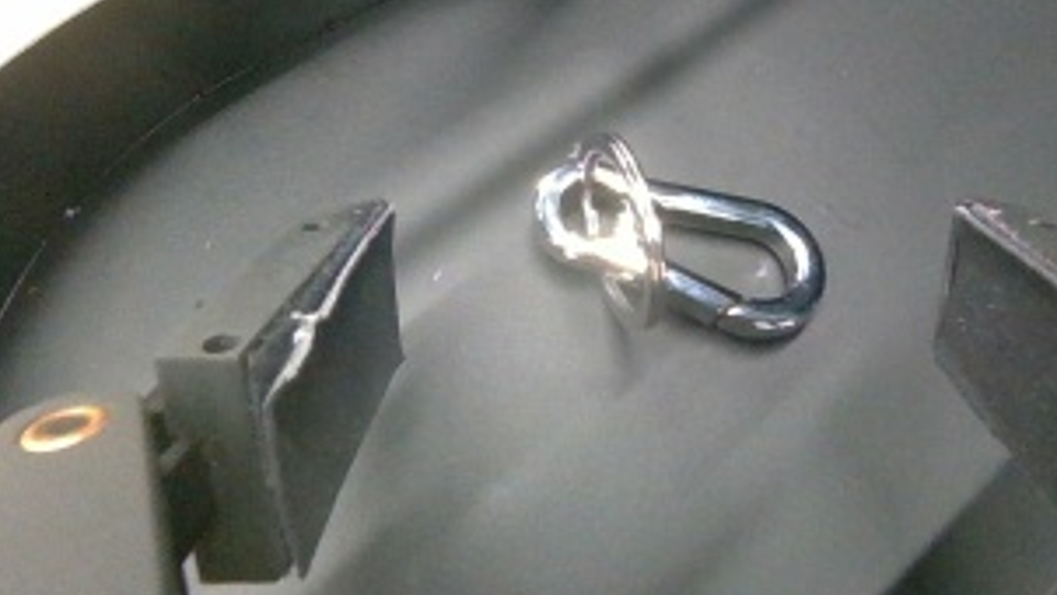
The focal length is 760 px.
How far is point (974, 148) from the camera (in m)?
0.15
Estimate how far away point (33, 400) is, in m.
0.11
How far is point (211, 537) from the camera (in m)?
0.07
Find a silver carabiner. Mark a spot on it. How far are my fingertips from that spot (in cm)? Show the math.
Where the fingertips would meet: at (660, 246), depth ≈ 11.4 cm
Silver carabiner: at (628, 204), depth ≈ 13.1 cm
Forward = object depth − fingertip depth = 13.1 − 11.4 = 1.7 cm
Right of the fingertips ≈ -0.4 cm
Down from the fingertips ≈ -0.6 cm
Total distance = √(forward² + right² + down²) = √(1.7² + (-0.4)² + (-0.6)²) = 1.8 cm
